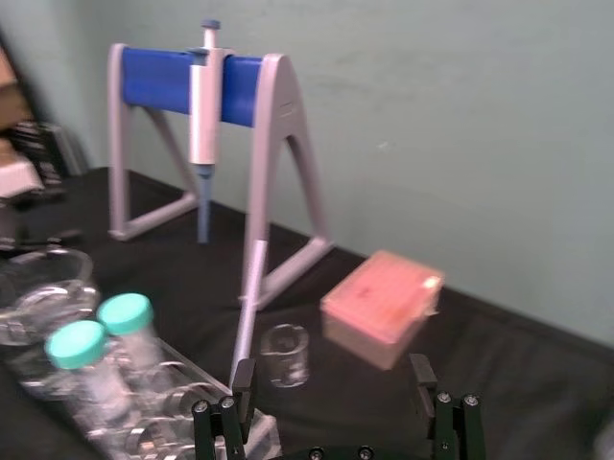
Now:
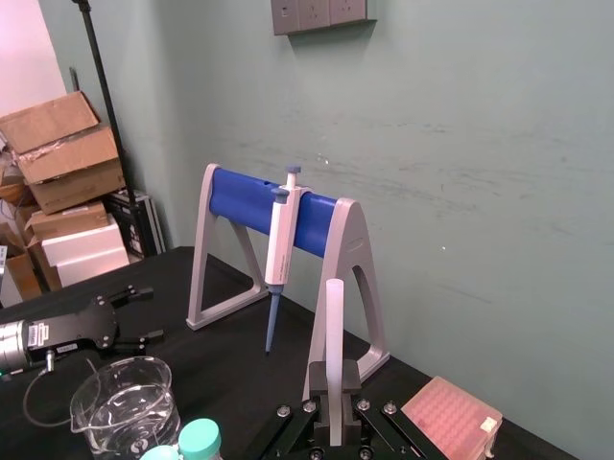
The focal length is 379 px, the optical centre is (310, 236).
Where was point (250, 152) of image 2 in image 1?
hidden
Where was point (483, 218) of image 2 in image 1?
[420, 107]
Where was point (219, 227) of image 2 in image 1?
[147, 155]
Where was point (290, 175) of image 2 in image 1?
[208, 32]
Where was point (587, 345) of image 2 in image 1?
[516, 224]
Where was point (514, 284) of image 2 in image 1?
[451, 173]
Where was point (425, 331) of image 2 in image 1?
[368, 234]
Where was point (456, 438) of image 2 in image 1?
[399, 298]
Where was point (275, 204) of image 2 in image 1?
[194, 67]
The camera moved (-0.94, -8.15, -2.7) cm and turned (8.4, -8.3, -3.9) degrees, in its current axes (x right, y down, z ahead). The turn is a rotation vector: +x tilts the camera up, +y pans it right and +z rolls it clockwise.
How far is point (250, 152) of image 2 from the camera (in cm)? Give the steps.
Same point in image 1: hidden, so can't triangulate
Depth by eye: about 111.5 cm
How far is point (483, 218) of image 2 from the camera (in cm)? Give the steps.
Same point in image 1: (420, 107)
Lens distortion: small
Corrected for the turn = (420, 107) rotated by (-8.4, 8.3, 3.9) degrees = (484, 171)
Shift in y = 171 - 218 = -47 px
Pixels from centre = 171 - 236 = -65 px
Depth = (focal length * move down - pixels from centre * move ahead) / shift = (379 * (-8.15) - (-65) * (-2.7)) / (-47) = (-3088.85 - 175.5) / (-47) = -3264.35 / (-47) = 69.5 cm
